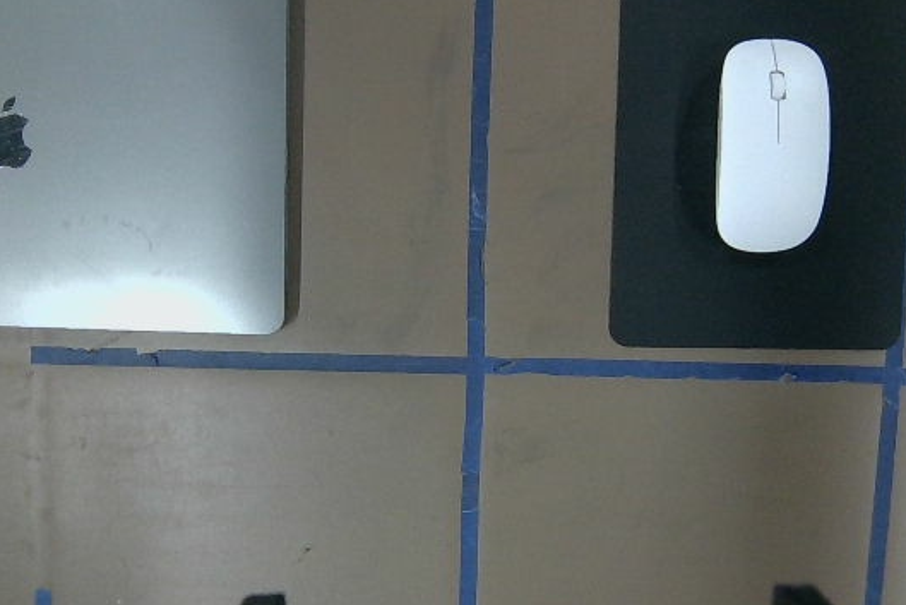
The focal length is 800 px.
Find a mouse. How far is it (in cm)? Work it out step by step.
Position in the image: (771, 144)
Endpoints: (773, 40), (773, 252)
Span in the image = 252 - 40 = 212 px
True span ≈ 11.1 cm
Depth = focal length · true span / span in the image = 800 · 11.1 / 212 = 41.9 cm
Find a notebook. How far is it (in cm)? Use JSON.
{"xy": [120, 218], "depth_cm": 43.2}
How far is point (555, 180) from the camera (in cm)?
43.9
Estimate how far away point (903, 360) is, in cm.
45.1
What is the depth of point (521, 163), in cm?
43.8
